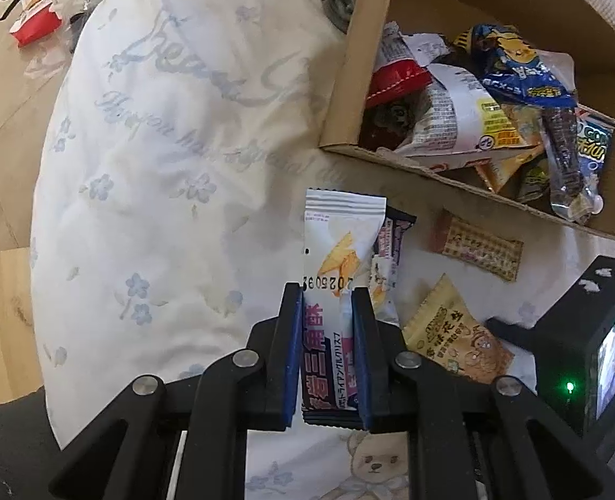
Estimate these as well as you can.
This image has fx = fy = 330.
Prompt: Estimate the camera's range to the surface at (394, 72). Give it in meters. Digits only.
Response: 0.158

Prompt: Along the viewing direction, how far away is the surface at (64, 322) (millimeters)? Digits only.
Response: 176

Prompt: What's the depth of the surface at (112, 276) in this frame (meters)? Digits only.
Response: 0.187

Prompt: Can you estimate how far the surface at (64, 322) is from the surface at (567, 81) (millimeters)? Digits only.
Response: 443

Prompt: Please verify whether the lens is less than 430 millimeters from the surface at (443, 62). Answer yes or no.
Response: Yes.

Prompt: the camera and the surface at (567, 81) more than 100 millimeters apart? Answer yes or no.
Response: Yes.

